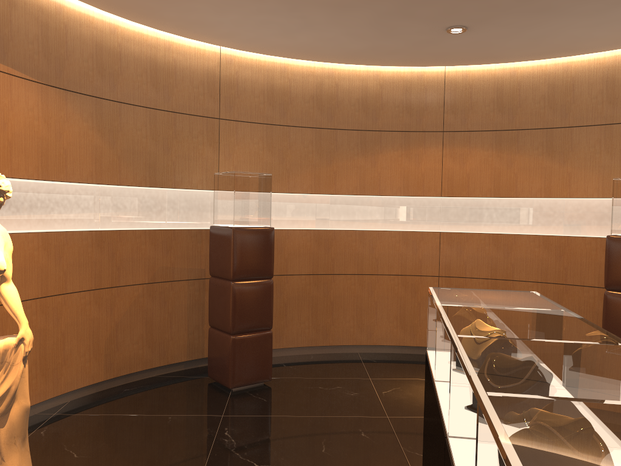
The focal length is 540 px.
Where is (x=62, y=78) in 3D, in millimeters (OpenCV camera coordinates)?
(-1998, -1245, 4337)

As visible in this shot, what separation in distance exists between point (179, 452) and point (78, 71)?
3.13 m

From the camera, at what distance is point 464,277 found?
20.2 ft

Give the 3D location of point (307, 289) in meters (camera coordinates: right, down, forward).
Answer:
(-0.03, 0.64, 6.14)

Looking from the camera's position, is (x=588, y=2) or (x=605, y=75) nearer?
(x=588, y=2)

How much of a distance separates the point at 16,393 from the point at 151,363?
218 centimetres

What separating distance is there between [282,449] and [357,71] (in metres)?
4.19

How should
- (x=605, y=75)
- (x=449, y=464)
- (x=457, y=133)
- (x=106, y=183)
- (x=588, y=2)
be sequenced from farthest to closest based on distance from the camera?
(x=457, y=133)
(x=605, y=75)
(x=106, y=183)
(x=588, y=2)
(x=449, y=464)

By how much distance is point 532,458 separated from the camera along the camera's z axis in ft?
3.13

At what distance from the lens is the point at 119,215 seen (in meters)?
4.88

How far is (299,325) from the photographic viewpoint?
241 inches

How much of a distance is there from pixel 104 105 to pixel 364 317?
3.58m

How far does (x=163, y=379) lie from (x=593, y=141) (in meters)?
4.95

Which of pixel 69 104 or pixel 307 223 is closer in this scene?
pixel 69 104

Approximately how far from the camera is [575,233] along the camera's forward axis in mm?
5661

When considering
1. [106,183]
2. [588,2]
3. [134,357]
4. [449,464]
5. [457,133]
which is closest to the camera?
[449,464]

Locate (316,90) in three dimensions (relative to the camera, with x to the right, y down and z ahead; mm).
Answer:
(72, -1605, 6068)

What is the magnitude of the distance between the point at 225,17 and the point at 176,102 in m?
1.04

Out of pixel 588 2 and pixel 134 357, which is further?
pixel 134 357

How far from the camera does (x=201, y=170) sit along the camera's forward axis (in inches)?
217

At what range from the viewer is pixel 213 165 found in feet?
18.3

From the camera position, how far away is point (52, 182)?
14.1ft

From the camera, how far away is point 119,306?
4.91 meters
